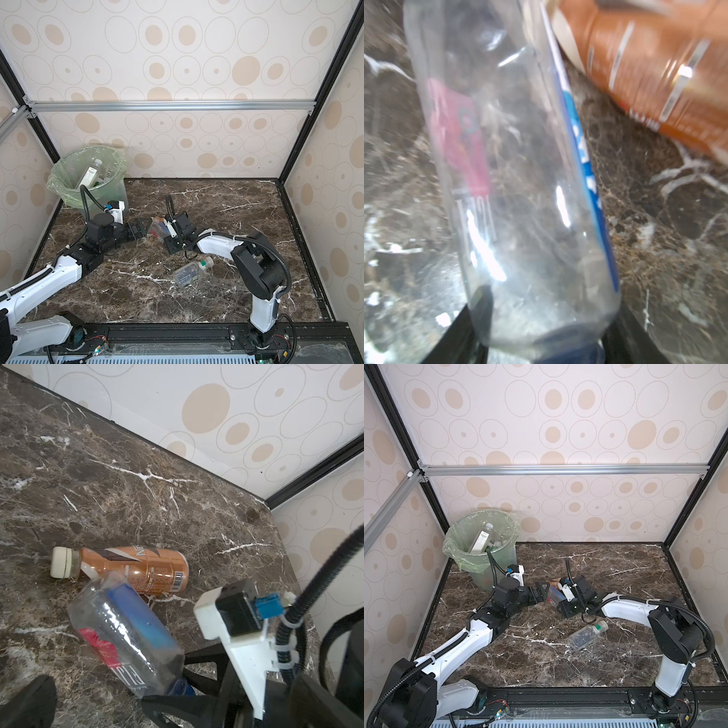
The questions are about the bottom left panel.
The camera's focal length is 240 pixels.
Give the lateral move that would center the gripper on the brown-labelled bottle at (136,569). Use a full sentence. In the left-right direction, the brown-labelled bottle at (136,569) is displaced from the claw by 3.8 cm to the left.
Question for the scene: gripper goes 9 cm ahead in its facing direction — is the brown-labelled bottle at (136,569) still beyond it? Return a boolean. True
